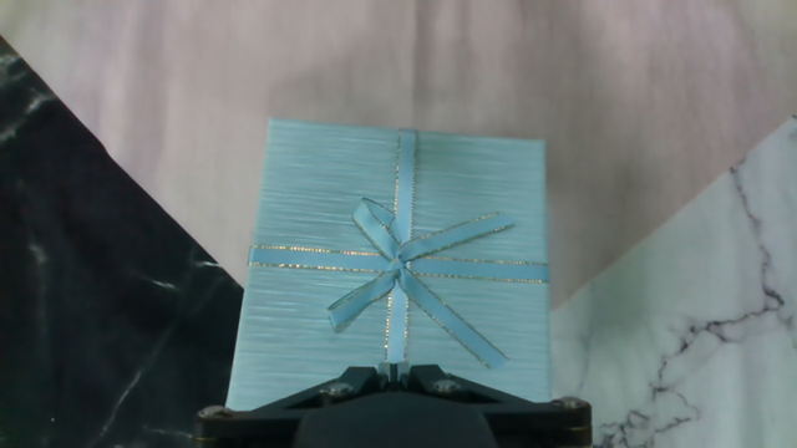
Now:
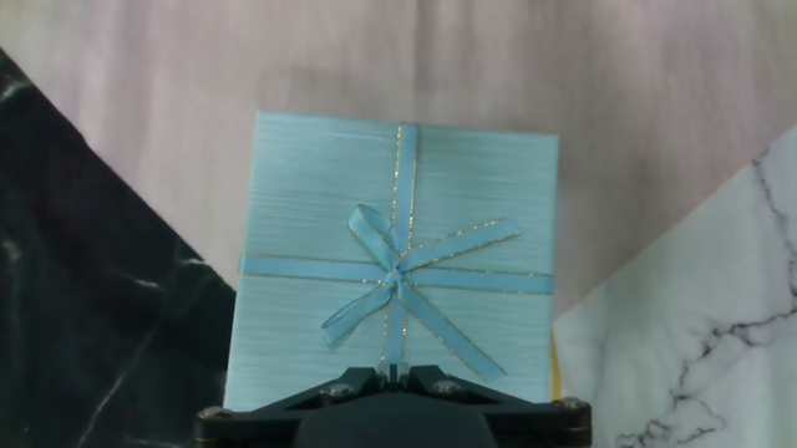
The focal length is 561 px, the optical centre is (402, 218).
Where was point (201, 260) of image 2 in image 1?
[214, 263]
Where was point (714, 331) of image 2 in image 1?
[691, 328]
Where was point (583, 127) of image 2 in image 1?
[570, 137]
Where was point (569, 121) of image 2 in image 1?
[557, 131]
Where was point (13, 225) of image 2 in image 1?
[38, 230]
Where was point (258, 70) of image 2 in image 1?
[266, 84]
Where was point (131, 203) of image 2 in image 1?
[149, 209]
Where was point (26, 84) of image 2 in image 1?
[50, 96]
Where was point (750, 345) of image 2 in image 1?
[724, 341]
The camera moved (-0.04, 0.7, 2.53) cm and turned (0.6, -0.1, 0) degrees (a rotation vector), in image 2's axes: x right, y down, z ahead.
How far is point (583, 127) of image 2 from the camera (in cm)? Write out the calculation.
Match in image 1: (570, 137)
Lens distortion: small
Corrected for the turn = (570, 137) rotated by (-0.6, 0.1, 0) degrees = (571, 143)
Disparity in y = 143 − 127 = 16 px
Pixels from centre = 143 − 218 = -75 px
Depth = (focal length × move down − pixels from centre × move ahead) / disparity = (561 × 0.7 − (-75) × 2.53) / 16 = (392.7 − (-189.75)) / 16 = 582.45 / 16 = 36.4 cm
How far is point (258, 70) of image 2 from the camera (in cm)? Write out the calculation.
Match in image 1: (266, 84)
Lens distortion: small
Corrected for the turn = (266, 84) rotated by (-0.6, 0.1, 0) degrees = (267, 90)
Disparity in y = 90 − 70 = 20 px
Pixels from centre = 90 − 218 = -128 px
Depth = (focal length × move down − pixels from centre × move ahead) / disparity = (561 × 0.7 − (-128) × 2.53) / 20 = (392.7 − (-323.84)) / 20 = 716.54 / 20 = 35.8 cm
